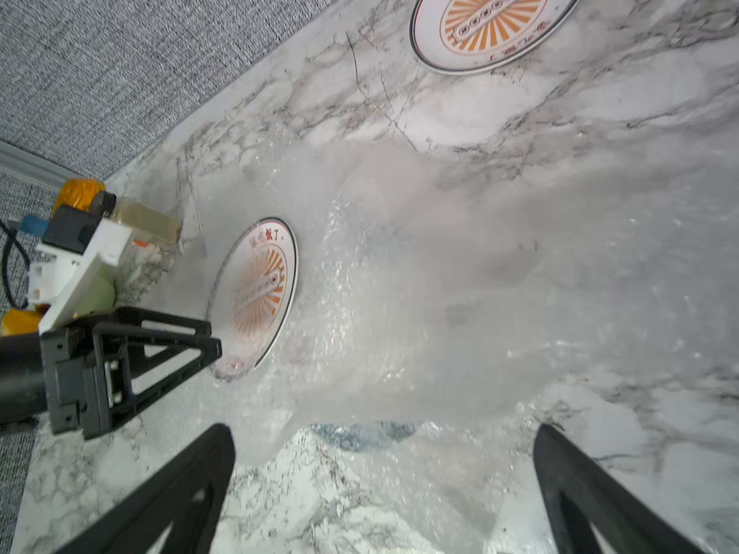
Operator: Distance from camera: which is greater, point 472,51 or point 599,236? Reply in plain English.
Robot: Of the two, point 472,51 and point 599,236, the farther is point 472,51.
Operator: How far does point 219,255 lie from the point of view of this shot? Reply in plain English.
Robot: From the lens, point 219,255 is about 46.7cm away.
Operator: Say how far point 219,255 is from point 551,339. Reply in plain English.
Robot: The actual distance between point 219,255 and point 551,339 is close to 43.5cm.
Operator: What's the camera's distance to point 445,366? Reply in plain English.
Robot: Point 445,366 lies at roughly 26.3cm from the camera.
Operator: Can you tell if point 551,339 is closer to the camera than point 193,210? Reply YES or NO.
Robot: YES
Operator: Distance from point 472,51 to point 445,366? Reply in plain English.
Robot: Point 472,51 lies at a distance from point 445,366 of about 31.2cm.
